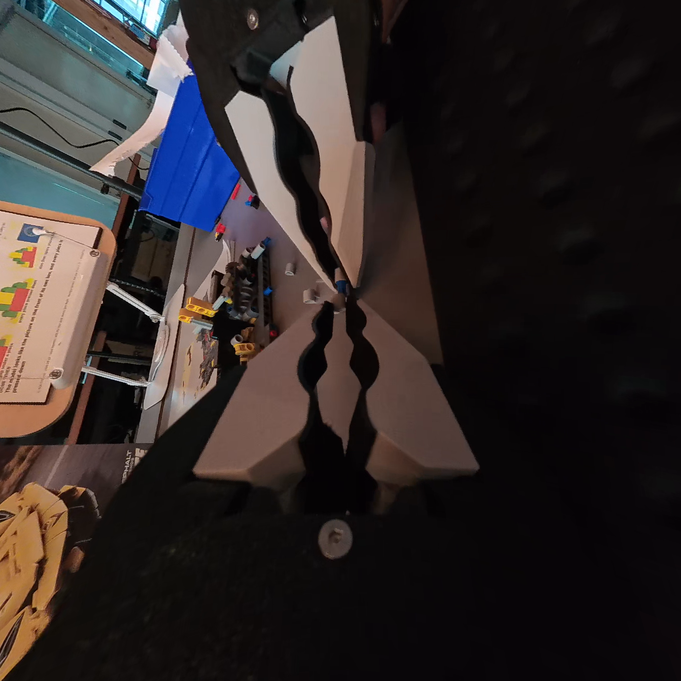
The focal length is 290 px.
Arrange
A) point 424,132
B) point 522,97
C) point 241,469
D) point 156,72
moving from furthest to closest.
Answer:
point 156,72, point 424,132, point 522,97, point 241,469

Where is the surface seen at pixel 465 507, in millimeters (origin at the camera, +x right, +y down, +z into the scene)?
(25, 34, 58)

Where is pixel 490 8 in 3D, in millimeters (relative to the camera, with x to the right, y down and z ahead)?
(64, -142, 122)

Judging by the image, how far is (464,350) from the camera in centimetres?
10.0

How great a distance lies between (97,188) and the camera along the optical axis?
12.076 ft

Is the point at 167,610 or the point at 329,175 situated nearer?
the point at 167,610

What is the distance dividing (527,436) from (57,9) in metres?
7.313

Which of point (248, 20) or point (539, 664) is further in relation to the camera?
point (248, 20)

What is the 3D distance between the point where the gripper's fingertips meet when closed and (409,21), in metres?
0.178

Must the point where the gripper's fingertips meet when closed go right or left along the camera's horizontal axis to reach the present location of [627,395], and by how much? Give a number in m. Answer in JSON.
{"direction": "right", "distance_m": 0.067}

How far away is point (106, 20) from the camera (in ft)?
9.551

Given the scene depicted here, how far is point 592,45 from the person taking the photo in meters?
0.089

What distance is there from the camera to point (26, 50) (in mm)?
3645

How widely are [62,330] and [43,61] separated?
6.053 metres

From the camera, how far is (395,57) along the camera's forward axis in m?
0.174

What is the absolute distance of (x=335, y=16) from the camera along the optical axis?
10.4 centimetres

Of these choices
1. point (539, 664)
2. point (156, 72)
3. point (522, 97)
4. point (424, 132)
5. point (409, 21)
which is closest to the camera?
point (539, 664)

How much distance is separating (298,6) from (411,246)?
0.343 feet

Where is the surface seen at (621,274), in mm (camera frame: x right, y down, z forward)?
(71, -17, 72)

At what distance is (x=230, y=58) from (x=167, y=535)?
0.176 meters

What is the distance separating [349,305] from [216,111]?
0.116 meters

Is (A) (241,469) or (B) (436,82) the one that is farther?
(B) (436,82)

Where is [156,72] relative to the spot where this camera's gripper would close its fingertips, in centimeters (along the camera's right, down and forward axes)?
(-20.5, -28.4, 16.6)

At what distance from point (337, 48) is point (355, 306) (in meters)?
0.097

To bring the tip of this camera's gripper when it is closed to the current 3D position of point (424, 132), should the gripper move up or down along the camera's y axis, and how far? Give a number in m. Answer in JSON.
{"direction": "up", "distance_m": 0.086}

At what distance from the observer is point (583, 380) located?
73mm

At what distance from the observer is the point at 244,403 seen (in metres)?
0.081
